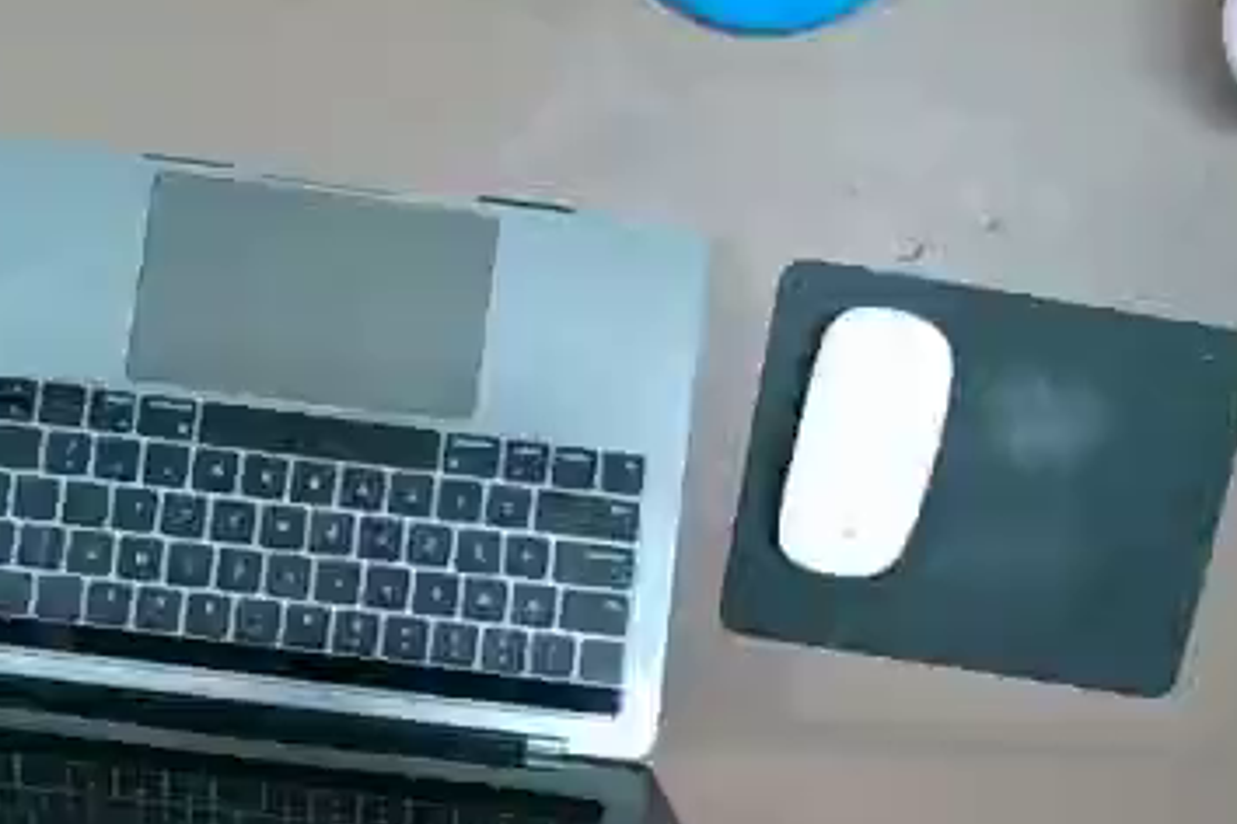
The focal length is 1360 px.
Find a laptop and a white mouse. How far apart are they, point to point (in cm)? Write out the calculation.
Laptop: pixel (281, 532), depth ≈ 51.6 cm
White mouse: pixel (878, 399), depth ≈ 55.3 cm
Gap across the image ≈ 24.3 cm
Depth gap = 55.3 − 51.6 = 3.7 cm
Total distance = √(gap across the image² + depth gap²) = √(24.3² + 3.7²) = 24.6 cm
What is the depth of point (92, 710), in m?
0.495
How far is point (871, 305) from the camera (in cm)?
56.8
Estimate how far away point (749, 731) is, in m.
0.610
